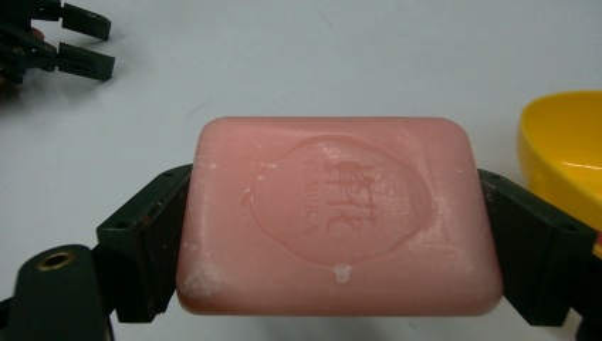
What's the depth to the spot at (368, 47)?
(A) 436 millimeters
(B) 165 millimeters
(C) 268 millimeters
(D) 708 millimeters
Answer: C
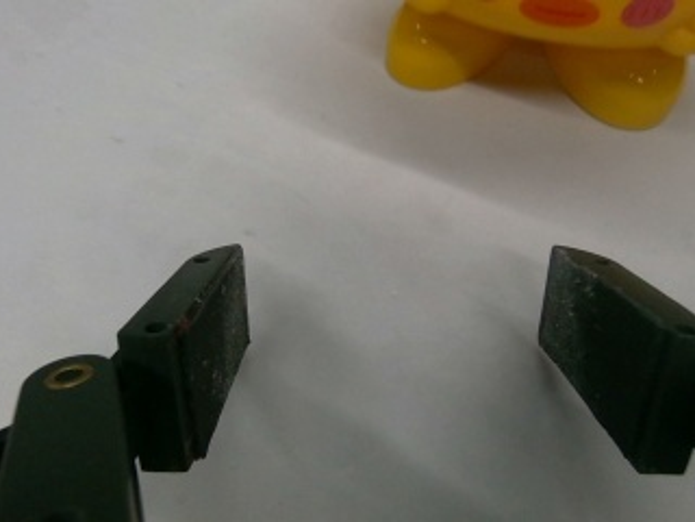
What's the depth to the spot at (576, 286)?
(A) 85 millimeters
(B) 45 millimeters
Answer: A
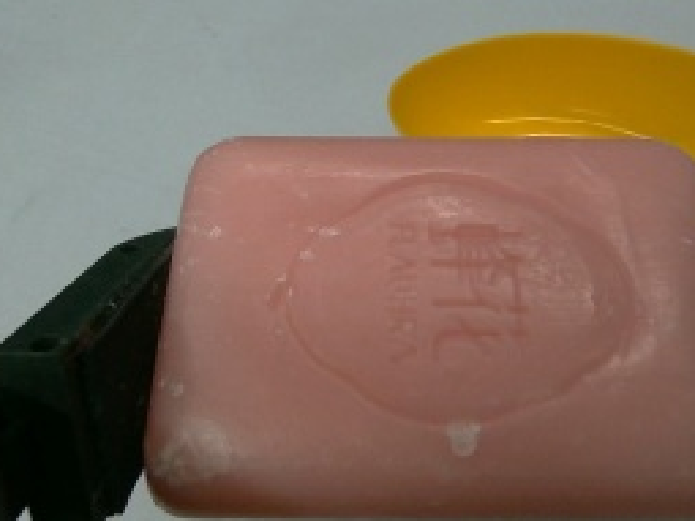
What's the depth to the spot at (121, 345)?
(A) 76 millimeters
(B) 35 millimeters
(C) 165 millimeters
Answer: A
